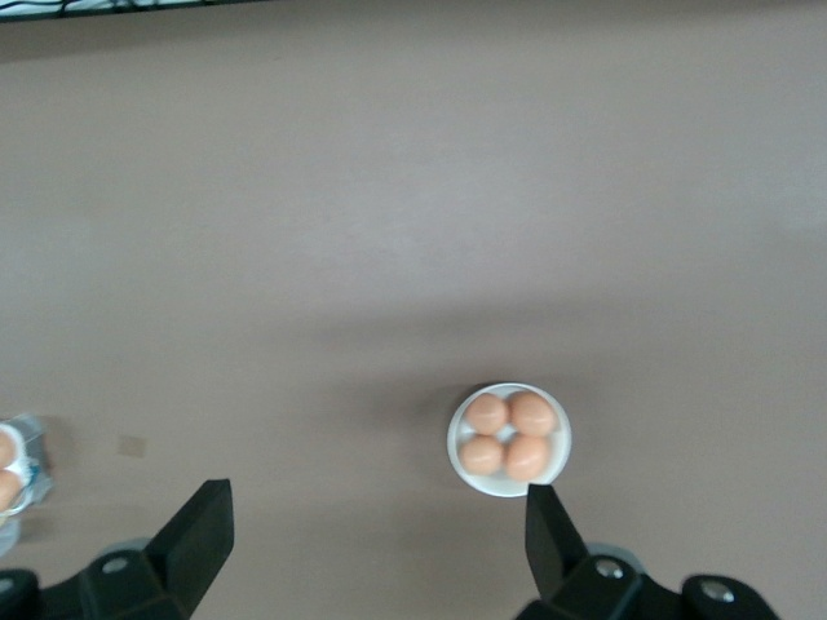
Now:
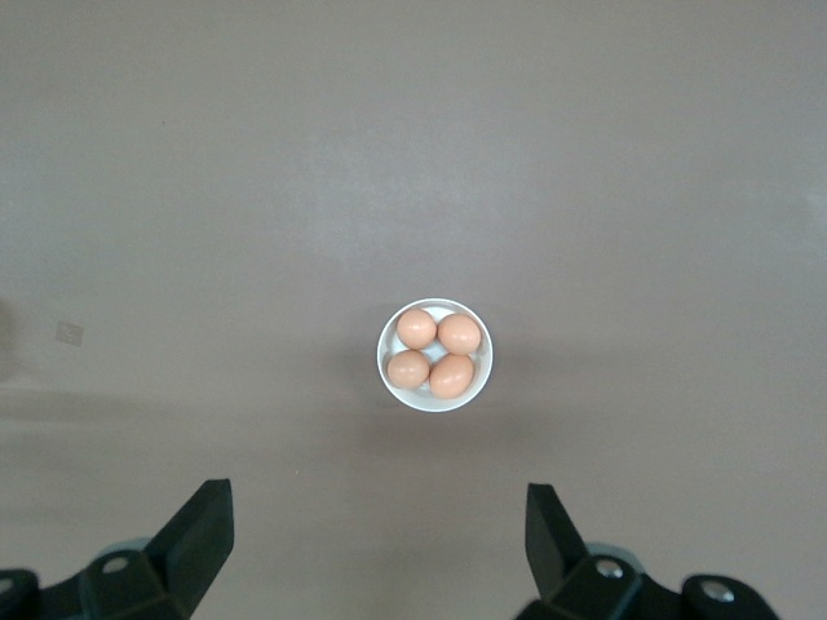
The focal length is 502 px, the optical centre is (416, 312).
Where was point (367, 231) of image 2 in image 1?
[424, 316]
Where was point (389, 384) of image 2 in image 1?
[461, 471]
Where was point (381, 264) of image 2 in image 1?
[441, 347]
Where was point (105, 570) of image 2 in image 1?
on the gripper
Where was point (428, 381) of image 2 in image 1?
[502, 465]
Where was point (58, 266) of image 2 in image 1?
[114, 381]
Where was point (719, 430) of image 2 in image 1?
[806, 482]
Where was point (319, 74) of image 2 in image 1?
[360, 161]
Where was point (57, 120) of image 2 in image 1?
[100, 236]
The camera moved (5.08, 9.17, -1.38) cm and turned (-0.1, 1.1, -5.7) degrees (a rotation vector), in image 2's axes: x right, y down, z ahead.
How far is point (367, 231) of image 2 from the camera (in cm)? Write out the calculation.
In image 1: (424, 316)
Lens distortion: small
Without the rotation = (424, 316) rotated by (0.1, -1.1, 5.7) degrees = (414, 315)
Parallax in y = 315 − 231 = 84 px
Pixels from centre = 315 − 312 = 3 px
Depth = (focal length × move down − pixels from centre × move ahead) ÷ parallax = (502 × 9.17 − 3 × (-1.38)) ÷ 84 = (4603.34 − (-4.14)) ÷ 84 = 4607.48 ÷ 84 = 54.9 cm
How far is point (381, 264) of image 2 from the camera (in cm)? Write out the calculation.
In image 1: (441, 347)
Lens distortion: small
Without the rotation = (441, 347) rotated by (0.1, -1.1, 5.7) degrees = (428, 348)
Parallax in y = 348 − 264 = 84 px
Pixels from centre = 348 − 312 = 36 px
Depth = (focal length × move down − pixels from centre × move ahead) ÷ parallax = (502 × 9.17 − 36 × (-1.38)) ÷ 84 = (4603.34 − (-49.68)) ÷ 84 = 4653.02 ÷ 84 = 55.4 cm
